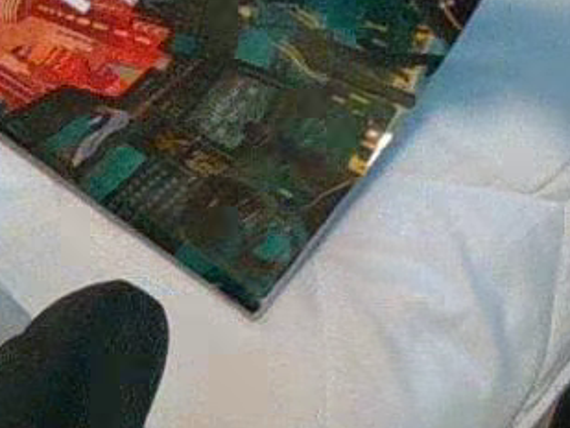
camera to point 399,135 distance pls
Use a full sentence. From the viewpoint of this photo, point 399,135 is 0.299 meters away.
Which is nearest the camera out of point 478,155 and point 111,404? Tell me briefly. Depth-wise, of point 478,155 and point 111,404, the nearer is point 111,404.
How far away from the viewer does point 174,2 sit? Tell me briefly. The depth of point 174,2 is 0.287 meters.
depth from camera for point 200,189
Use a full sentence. The distance between the camera and point 200,189 comes out to 0.274 meters.
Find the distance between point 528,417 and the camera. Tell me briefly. Point 528,417 is at a depth of 0.297 meters.
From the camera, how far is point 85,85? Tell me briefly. The picture puts point 85,85 at a depth of 0.286 meters.
